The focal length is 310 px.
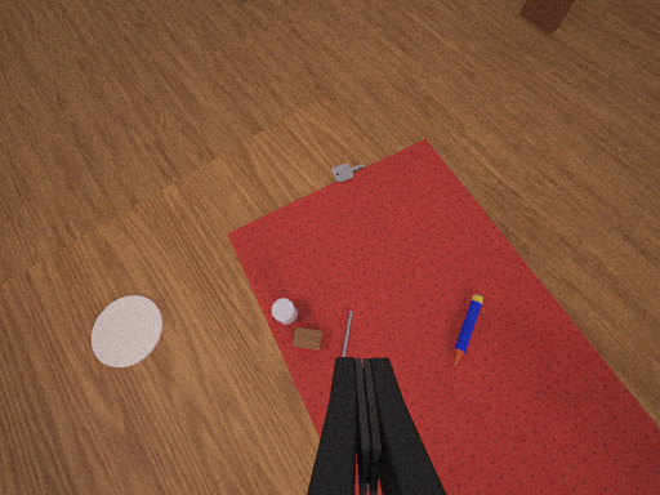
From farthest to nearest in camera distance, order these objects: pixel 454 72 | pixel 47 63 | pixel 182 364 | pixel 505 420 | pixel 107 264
pixel 47 63 > pixel 454 72 > pixel 107 264 > pixel 182 364 > pixel 505 420

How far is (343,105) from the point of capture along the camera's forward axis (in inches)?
57.95

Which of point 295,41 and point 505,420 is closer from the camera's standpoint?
point 505,420

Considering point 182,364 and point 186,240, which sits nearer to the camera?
point 182,364

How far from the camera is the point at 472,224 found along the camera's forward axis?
44.2 centimetres

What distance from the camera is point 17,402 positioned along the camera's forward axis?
1.247ft

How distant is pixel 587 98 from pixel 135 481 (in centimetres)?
201.0

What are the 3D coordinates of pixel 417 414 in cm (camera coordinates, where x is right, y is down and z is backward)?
(10.0, 19.2, -36.1)

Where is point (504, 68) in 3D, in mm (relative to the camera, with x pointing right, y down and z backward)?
(846, -865, -1522)

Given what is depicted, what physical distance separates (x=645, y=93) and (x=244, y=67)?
189.3cm

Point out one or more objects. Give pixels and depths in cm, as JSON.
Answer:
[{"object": "coaster", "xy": [126, 331], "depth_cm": 40.2}, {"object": "marker", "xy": [467, 326], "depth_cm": 38.2}, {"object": "cylinder", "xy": [284, 311], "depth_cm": 37.4}, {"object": "hex key", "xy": [347, 334], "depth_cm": 39.0}, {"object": "block", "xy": [307, 338], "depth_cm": 37.5}]

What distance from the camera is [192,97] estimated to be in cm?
151.6

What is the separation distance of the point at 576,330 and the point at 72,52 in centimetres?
236.7

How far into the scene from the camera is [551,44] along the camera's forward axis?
1571 mm

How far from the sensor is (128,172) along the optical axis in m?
1.374

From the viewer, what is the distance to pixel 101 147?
1.425 meters

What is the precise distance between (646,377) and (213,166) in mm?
1444

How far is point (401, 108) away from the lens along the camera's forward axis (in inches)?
57.24
